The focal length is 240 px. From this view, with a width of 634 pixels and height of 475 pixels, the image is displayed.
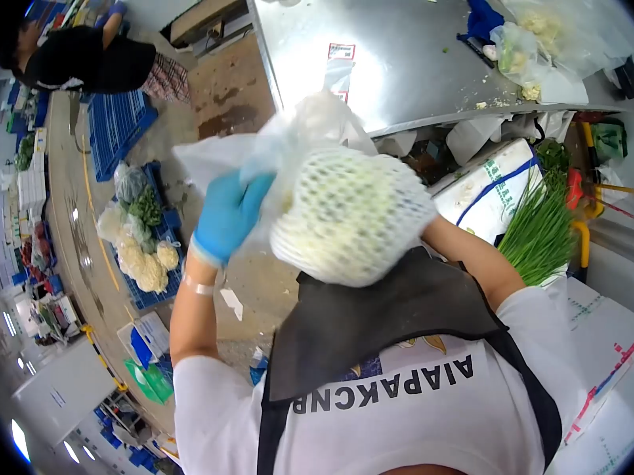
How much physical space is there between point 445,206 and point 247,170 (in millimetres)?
654

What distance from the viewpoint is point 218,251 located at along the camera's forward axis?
266 mm

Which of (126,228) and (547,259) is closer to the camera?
(547,259)

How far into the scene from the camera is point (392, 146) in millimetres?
790

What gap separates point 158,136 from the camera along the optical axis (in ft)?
5.395

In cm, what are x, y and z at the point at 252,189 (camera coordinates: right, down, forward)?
(-6.7, -4.9, 24.5)

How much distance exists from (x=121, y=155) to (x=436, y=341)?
2.683m

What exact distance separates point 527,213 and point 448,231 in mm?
548

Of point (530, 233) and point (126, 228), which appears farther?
point (126, 228)

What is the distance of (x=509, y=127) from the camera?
2.414 feet

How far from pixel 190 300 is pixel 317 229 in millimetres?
199

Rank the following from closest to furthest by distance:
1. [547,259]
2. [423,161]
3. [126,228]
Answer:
1. [547,259]
2. [423,161]
3. [126,228]

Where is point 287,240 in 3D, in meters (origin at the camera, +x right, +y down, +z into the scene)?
(-0.033, 0.004, 0.274)

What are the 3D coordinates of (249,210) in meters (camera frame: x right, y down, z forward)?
(-0.071, -0.028, 0.252)

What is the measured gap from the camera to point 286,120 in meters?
0.237

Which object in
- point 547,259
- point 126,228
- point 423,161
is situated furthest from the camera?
point 126,228

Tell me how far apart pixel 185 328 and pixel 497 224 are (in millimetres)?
890

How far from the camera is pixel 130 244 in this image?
57.06 inches

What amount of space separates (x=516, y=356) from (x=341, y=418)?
0.169m

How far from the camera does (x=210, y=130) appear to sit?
2.906ft

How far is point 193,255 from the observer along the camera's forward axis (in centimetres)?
26.8

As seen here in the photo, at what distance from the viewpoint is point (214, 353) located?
35.8 cm
